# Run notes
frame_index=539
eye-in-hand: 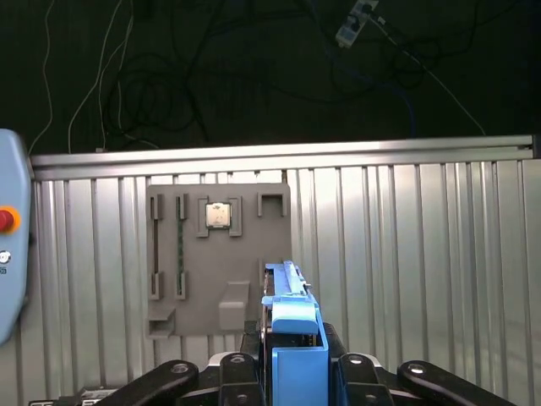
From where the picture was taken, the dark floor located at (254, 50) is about 1.33 meters away.
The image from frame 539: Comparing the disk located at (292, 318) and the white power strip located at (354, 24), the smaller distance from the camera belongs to the disk.
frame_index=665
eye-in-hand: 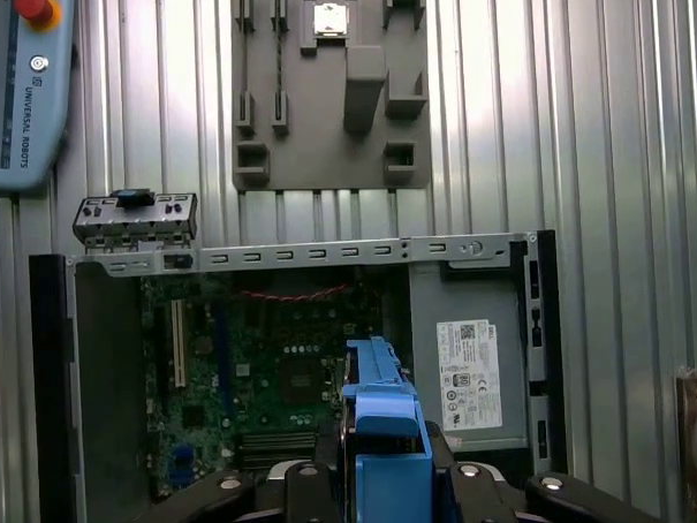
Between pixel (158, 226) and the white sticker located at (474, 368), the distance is 0.26 meters.
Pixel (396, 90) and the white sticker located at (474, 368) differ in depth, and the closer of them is the white sticker located at (474, 368).
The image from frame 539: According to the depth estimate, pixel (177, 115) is 1.32 meters from the camera.
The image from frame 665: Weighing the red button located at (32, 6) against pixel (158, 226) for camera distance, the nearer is pixel (158, 226).
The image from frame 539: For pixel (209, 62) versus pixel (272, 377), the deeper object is pixel (209, 62).
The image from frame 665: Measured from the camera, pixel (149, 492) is 0.45 meters away.
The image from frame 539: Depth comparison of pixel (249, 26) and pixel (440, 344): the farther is pixel (249, 26).
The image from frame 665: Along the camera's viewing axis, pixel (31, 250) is 0.48 meters out.
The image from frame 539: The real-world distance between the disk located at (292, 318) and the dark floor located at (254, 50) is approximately 1.37 meters.
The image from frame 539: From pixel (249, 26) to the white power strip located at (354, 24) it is 0.42 meters.
